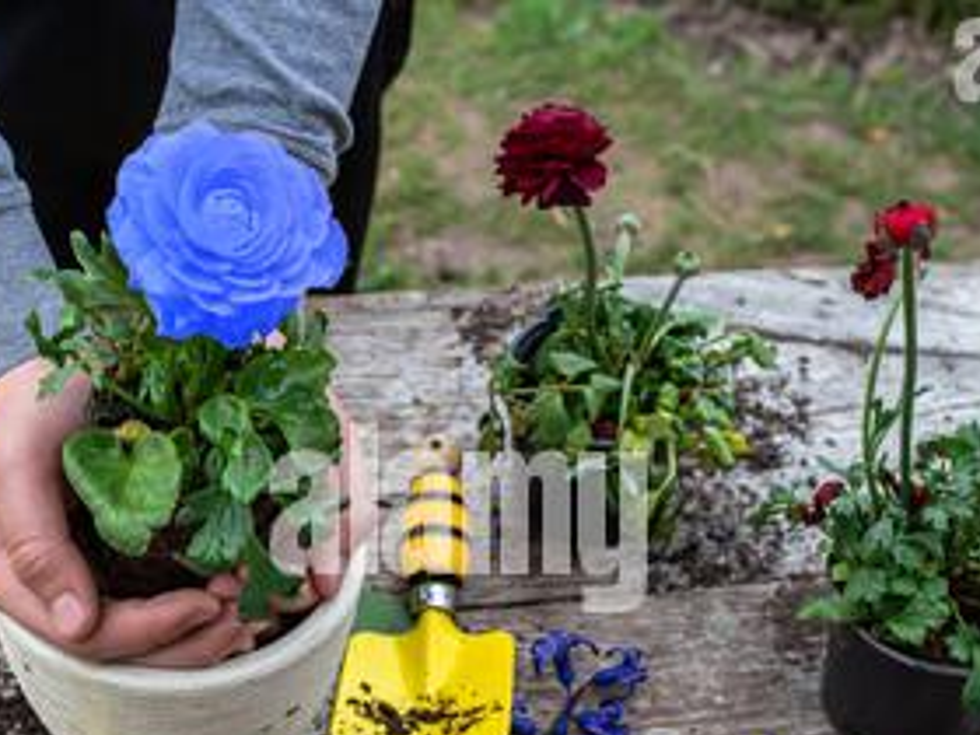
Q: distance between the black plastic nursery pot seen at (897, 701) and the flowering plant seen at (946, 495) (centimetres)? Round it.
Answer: Around 11 cm, point to point.
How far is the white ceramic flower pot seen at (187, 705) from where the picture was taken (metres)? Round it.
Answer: Around 1.20 m.
